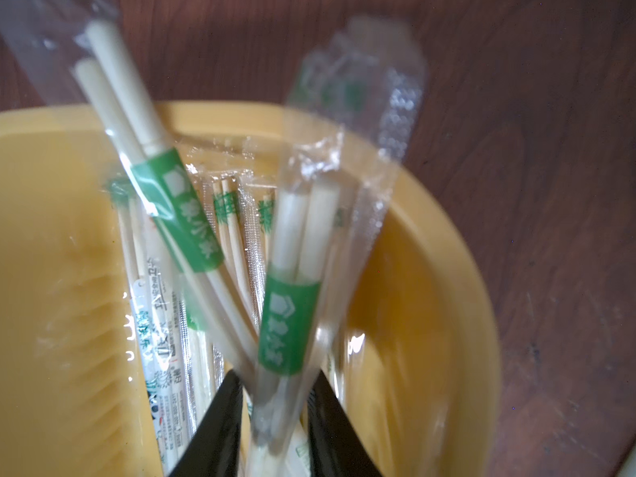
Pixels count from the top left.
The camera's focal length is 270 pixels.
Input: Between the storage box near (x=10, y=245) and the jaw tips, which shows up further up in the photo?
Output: the storage box near (x=10, y=245)
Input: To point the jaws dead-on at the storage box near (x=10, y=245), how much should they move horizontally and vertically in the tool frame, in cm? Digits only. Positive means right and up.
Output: [-10.3, 3.8]
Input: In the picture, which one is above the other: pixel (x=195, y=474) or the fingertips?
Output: the fingertips
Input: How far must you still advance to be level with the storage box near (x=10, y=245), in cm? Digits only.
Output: 2.6
